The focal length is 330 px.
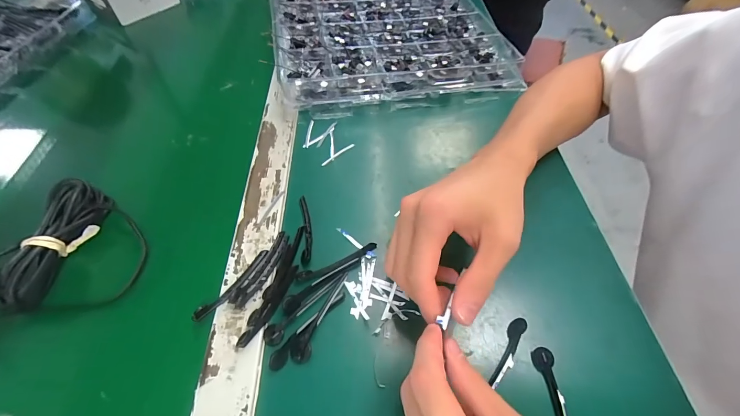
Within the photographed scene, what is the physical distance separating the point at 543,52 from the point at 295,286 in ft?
3.959

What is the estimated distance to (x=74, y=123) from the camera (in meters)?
0.980

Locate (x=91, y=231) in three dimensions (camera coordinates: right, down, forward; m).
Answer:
(-0.241, 0.021, 0.286)

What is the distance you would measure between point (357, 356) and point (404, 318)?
4.5 cm

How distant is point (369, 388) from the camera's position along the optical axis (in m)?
0.232

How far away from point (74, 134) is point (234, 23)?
613 mm

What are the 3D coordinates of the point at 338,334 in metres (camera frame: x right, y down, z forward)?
(-0.024, 0.095, 0.249)

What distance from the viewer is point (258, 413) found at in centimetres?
21.9

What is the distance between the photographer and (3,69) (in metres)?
0.429

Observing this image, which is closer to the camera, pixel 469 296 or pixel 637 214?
pixel 469 296

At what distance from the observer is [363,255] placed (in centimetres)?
28.7

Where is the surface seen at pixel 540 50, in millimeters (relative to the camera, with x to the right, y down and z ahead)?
(569, -525, 1101)

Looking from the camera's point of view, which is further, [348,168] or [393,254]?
[348,168]

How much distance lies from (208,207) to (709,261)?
1.463 metres

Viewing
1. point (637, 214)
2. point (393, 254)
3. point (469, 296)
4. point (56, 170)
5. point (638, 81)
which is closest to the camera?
point (469, 296)

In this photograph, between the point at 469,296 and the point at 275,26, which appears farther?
the point at 275,26

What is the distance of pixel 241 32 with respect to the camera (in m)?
0.901

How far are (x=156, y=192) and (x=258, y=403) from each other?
127.8 centimetres

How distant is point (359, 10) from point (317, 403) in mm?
528

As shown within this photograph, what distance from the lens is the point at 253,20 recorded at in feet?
2.938

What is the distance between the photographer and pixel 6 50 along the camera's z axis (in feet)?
1.474

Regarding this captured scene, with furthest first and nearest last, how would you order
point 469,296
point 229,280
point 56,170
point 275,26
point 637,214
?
point 637,214 → point 56,170 → point 275,26 → point 229,280 → point 469,296

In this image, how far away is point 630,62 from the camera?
0.320 metres
